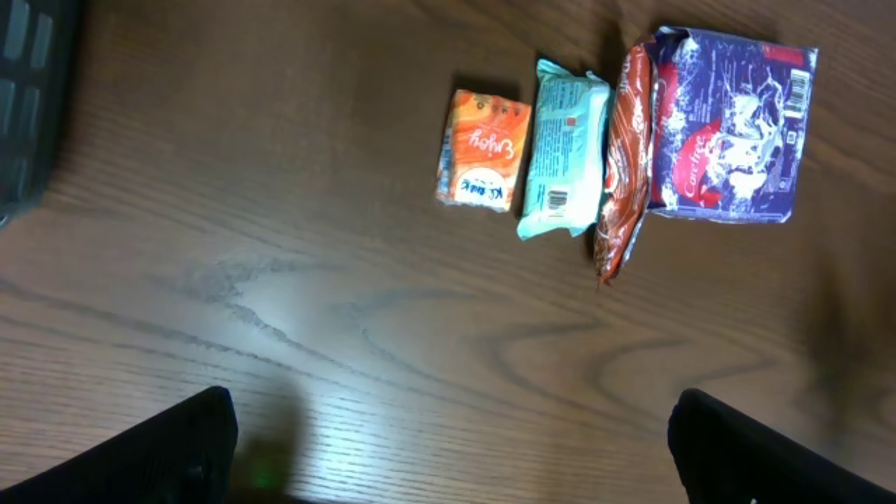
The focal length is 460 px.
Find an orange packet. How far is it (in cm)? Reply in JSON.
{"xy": [486, 128], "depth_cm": 30.2}
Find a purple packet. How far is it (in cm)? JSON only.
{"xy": [732, 90], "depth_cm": 30.9}
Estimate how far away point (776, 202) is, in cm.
33.6
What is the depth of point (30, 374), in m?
0.296
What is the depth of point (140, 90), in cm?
28.5
